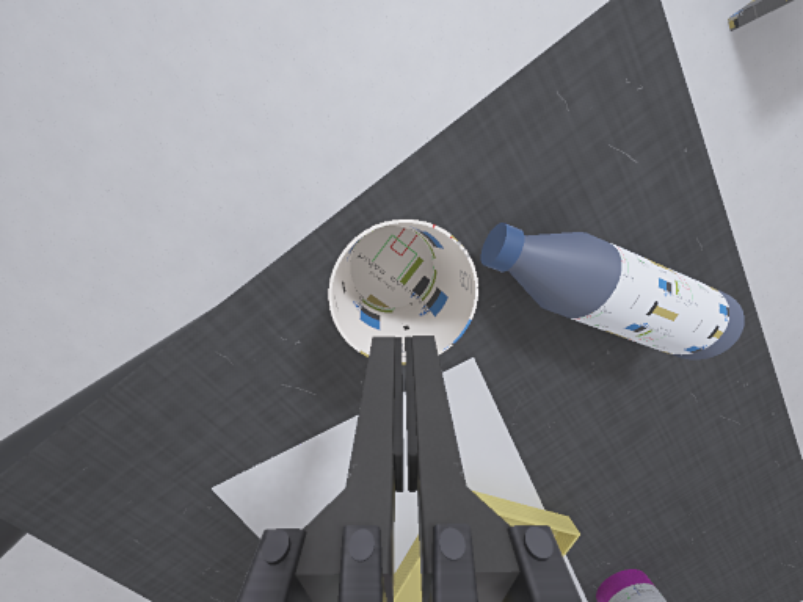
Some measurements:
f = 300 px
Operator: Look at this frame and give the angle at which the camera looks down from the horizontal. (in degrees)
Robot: About 72°.
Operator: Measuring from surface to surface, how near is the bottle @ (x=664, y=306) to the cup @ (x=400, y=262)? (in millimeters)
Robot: About 27 millimeters.
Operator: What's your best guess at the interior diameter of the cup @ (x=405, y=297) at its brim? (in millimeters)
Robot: About 71 millimeters.
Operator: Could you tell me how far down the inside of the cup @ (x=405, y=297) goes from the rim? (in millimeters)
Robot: About 78 millimeters.
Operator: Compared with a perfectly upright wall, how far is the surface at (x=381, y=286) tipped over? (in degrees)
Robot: About 90°.
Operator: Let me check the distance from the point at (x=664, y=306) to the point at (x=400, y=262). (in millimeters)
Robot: About 177 millimeters.
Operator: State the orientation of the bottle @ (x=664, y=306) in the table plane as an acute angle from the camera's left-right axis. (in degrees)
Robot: About 20°.
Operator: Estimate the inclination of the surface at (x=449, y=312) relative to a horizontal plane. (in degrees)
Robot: About 87°.
